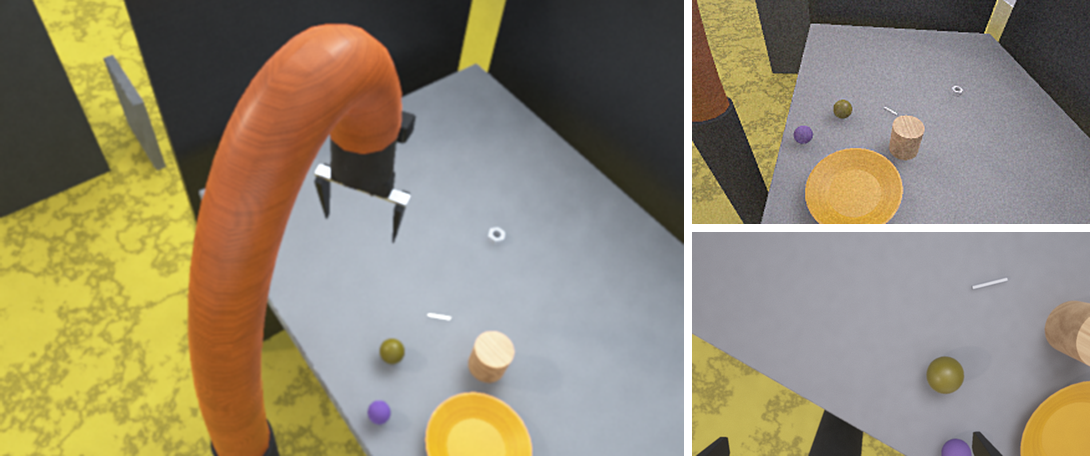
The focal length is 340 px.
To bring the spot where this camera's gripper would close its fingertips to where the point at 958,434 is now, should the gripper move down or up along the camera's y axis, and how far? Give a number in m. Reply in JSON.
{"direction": "down", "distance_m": 0.068}

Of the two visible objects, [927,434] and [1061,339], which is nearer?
[1061,339]

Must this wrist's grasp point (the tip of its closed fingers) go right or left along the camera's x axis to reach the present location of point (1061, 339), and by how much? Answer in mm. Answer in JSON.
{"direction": "right", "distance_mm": 186}

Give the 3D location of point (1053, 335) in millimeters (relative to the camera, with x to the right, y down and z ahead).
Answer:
(170, -9, 354)

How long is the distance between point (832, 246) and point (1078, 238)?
254mm

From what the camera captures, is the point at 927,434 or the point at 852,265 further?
the point at 927,434

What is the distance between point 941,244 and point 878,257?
66mm

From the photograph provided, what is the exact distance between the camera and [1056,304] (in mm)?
364

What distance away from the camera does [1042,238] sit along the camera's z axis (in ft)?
1.140

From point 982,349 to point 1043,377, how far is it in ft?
0.262

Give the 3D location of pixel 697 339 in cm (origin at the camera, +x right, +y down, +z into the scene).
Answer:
(-69.9, -1.7, 121.8)

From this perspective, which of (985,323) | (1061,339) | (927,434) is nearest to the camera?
(1061,339)

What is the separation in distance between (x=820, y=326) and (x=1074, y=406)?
11.90 inches

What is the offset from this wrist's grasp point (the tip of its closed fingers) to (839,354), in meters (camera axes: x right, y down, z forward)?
(-0.042, -0.027, 0.238)

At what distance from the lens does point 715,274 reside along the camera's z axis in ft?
1.124

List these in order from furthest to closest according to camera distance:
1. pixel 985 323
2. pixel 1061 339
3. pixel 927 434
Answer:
1. pixel 927 434
2. pixel 985 323
3. pixel 1061 339

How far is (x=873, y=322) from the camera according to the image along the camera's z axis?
361mm

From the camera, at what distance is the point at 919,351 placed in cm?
37.1

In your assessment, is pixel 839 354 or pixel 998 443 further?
pixel 998 443

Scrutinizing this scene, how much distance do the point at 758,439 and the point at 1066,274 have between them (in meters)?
1.274

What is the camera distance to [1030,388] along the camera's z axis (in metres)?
0.387

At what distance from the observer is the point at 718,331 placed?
0.357 metres

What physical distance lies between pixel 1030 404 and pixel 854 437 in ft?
1.027

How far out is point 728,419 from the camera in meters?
1.296

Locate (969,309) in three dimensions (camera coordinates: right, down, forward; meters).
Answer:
(0.084, -0.037, 0.362)

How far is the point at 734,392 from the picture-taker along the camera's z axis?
4.171 ft

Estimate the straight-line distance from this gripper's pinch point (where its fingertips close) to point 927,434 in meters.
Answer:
0.279
